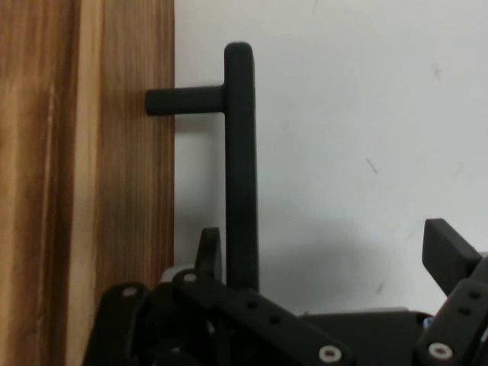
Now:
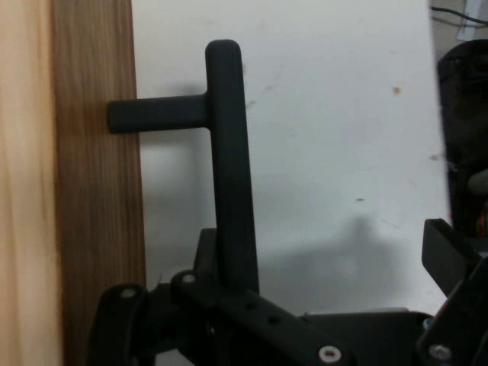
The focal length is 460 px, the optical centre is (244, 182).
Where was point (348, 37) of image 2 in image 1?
out of view
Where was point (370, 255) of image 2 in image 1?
out of view
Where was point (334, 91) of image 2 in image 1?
out of view
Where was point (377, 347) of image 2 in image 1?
on the gripper
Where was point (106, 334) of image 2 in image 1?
on the gripper
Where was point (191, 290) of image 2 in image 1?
on the gripper
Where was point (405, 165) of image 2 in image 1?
out of view
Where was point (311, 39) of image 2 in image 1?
out of view
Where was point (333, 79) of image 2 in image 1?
out of view
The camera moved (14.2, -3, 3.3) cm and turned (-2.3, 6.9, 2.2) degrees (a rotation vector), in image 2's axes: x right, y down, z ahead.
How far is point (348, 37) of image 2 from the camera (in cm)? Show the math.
Same point in image 1: out of view, so can't triangulate
Depth by eye ≈ 24.8 cm
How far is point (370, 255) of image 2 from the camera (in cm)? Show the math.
Same point in image 1: out of view, so can't triangulate
Depth by eye ≈ 23.5 cm
